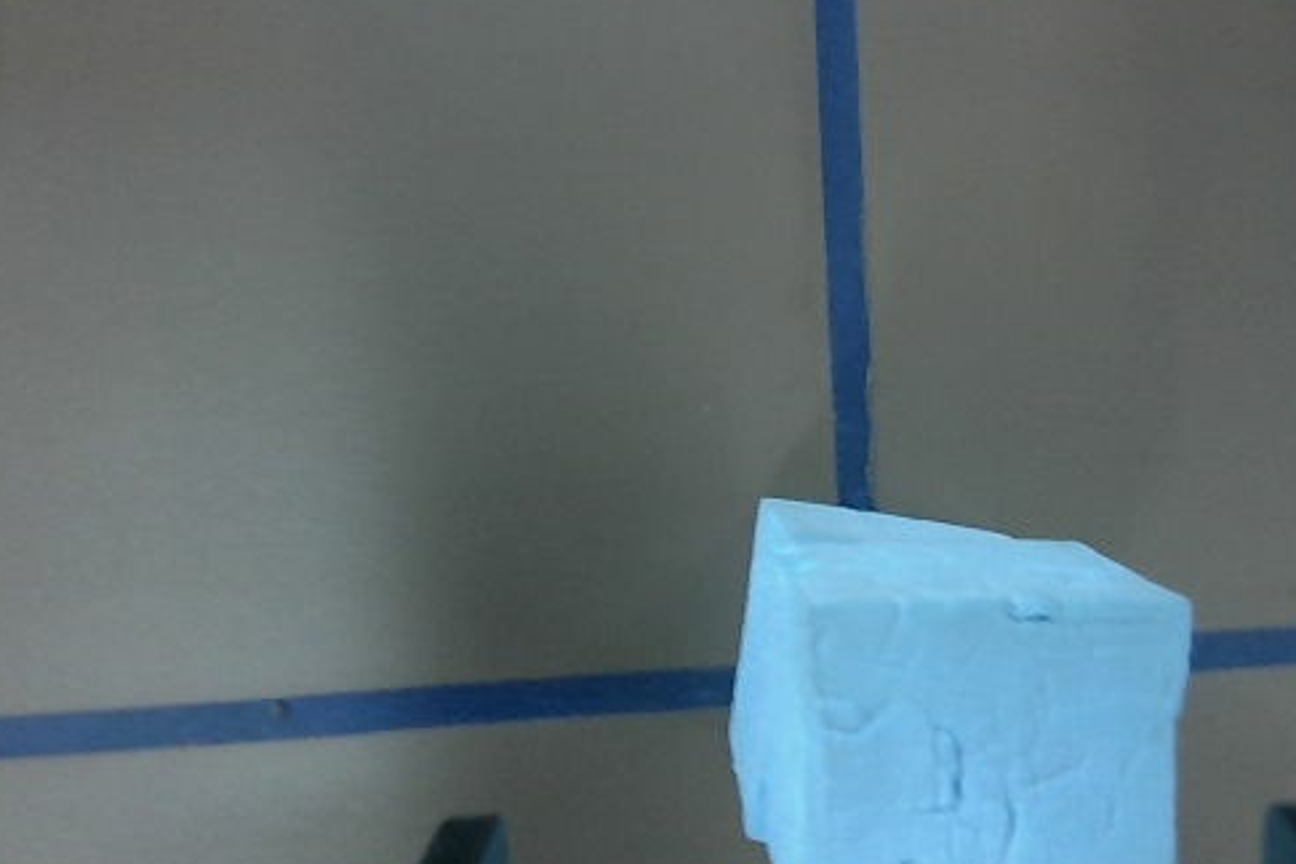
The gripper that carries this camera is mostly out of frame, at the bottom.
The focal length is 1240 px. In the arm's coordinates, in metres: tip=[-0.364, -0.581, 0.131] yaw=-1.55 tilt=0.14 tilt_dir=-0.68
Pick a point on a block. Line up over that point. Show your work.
Block: pixel (961, 694)
Spot straight below the gripper: (849, 776)
Offset right in the image ≈ 0.017 m
Offset up in the image ≈ 0.012 m
Image right, in the arm's axes = (cos(yaw), sin(yaw)) = (cos(-1.55), sin(-1.55)) = (0.021, -1.000)
Image up, in the arm's axes = (-sin(yaw), cos(yaw)) = (1.000, 0.021)
Move = offset right · image right + offset up · image up = 0.017 · (0.021, -1.000) + 0.012 · (1.000, 0.021) = (0.012, -0.017) m
Target = tip + move = (-0.364, -0.581) + (0.012, -0.017) = (-0.352, -0.598) m
Length of the move = √(0.012² + (-0.017)²) = 0.021 m
Lined up to begin with (within 0.02 m)? 0.021 ≥ 0.02, so no
